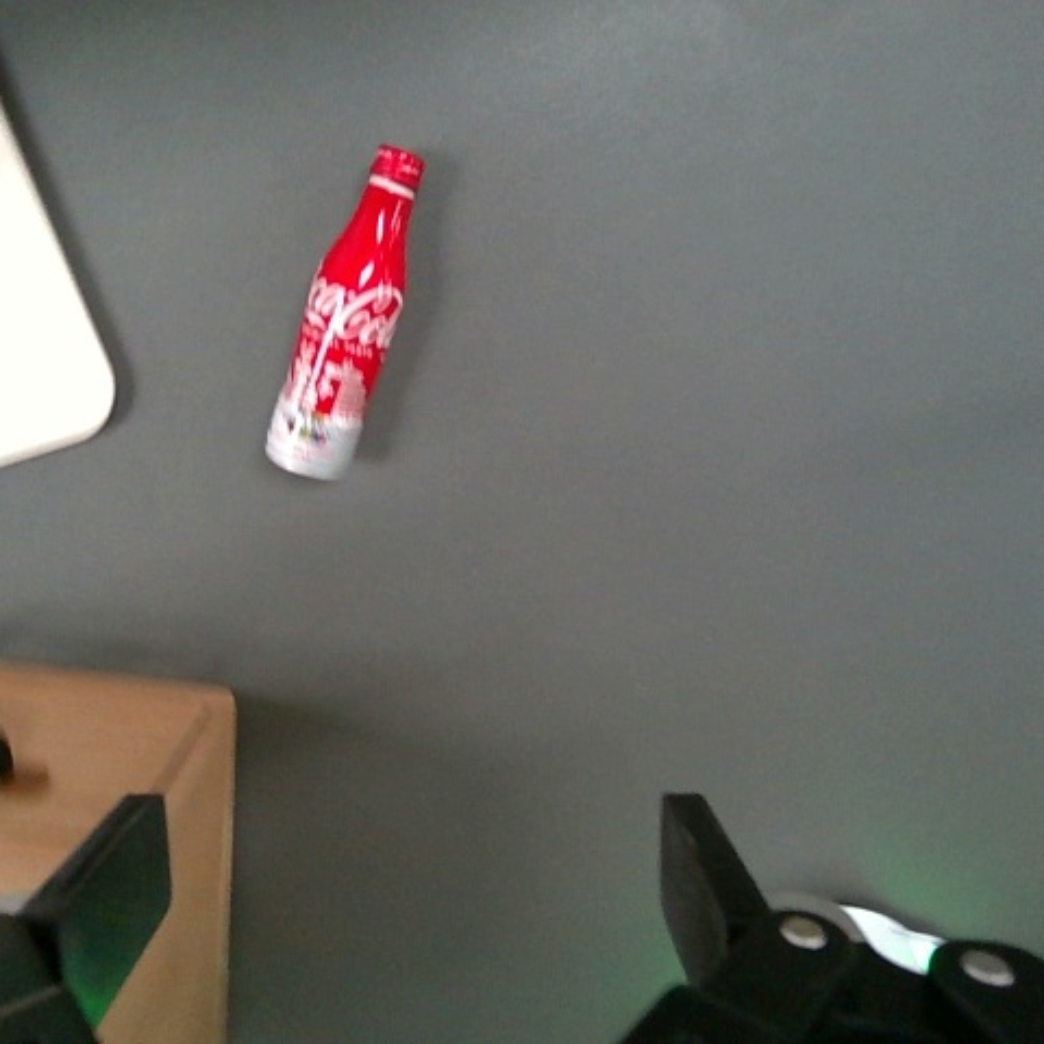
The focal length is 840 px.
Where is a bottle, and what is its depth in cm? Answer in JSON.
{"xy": [357, 283], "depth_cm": 45.5}
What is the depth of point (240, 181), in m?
0.486
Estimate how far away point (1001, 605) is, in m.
0.570
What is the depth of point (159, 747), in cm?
51.5
